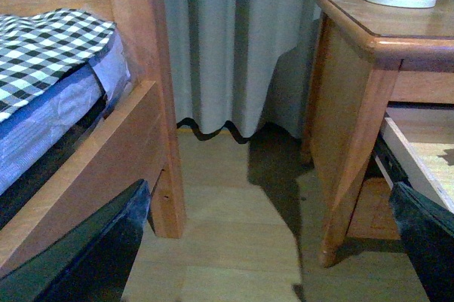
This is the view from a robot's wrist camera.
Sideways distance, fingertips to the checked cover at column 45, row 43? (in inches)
8.6 inches to the left
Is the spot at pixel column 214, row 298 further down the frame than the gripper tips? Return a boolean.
True
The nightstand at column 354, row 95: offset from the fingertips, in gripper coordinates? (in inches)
6.4 inches to the right, 4.4 inches down, 13.3 inches forward
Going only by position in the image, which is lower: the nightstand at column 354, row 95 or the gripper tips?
The gripper tips
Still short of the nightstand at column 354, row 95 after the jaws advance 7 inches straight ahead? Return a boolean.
True
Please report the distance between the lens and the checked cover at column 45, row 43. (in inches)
12.6 inches
